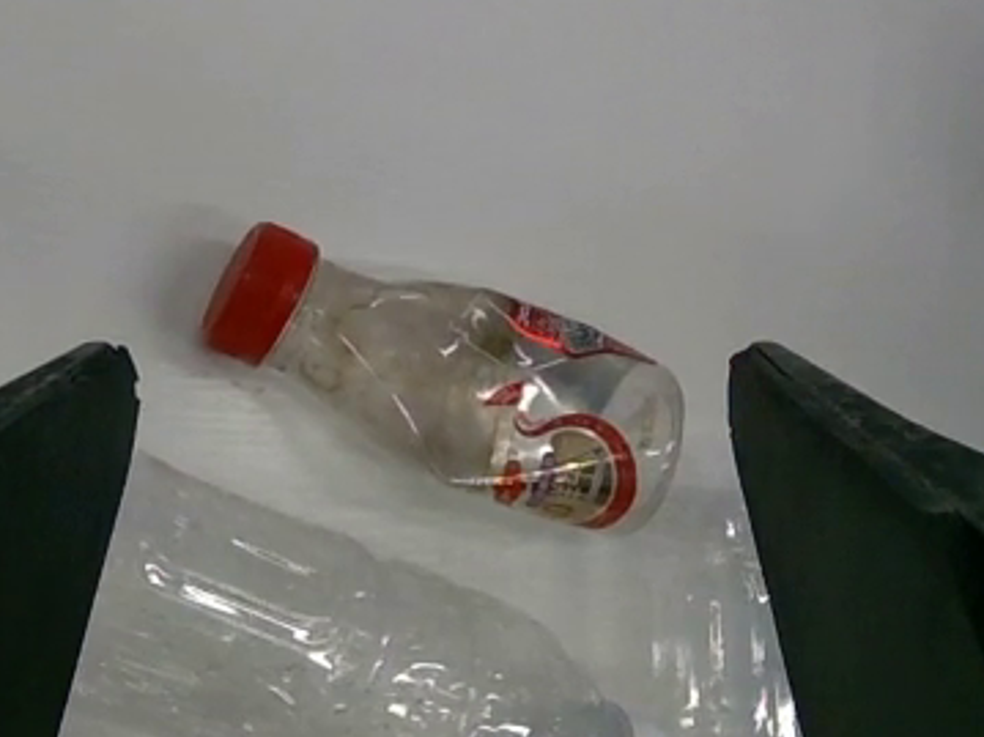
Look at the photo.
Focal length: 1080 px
- the bottle seen at [524, 406] forward separation from the jaw tips along the gripper's pointing direction: 8cm
- the bottle seen at [524, 406] offset from gripper (L/R): 2cm to the right
